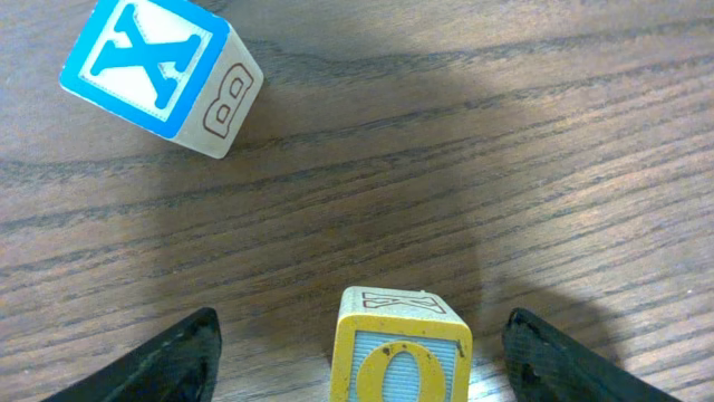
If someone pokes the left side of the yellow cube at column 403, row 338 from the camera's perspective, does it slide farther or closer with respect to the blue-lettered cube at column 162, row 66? Farther
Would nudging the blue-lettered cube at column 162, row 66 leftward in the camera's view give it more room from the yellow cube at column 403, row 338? Yes
